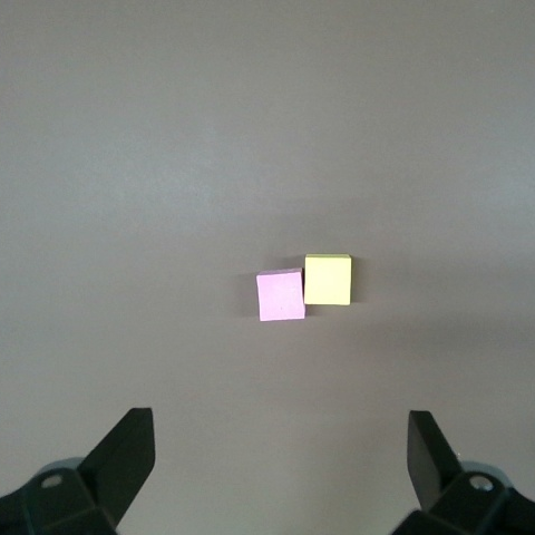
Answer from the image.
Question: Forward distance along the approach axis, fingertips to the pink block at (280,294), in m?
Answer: 0.410 metres.

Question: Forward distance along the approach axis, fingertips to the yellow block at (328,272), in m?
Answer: 0.408 metres.

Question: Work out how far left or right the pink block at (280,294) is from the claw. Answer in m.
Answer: Left 0.027 metres.

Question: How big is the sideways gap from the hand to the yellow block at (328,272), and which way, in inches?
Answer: Right 1.4 inches.

